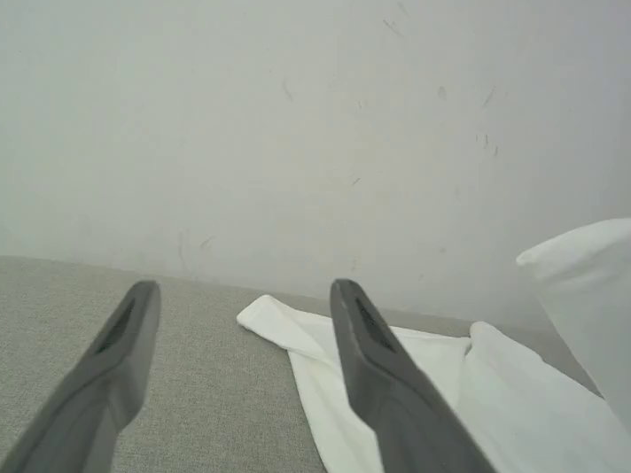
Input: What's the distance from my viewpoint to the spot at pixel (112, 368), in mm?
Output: 73
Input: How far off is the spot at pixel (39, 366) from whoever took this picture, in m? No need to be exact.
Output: 0.31
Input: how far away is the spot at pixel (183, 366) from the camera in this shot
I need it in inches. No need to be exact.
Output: 13
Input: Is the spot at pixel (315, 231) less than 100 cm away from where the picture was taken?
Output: Yes.
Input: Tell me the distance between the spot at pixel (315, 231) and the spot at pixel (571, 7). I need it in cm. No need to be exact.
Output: 43
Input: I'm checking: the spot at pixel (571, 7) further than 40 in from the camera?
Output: No.
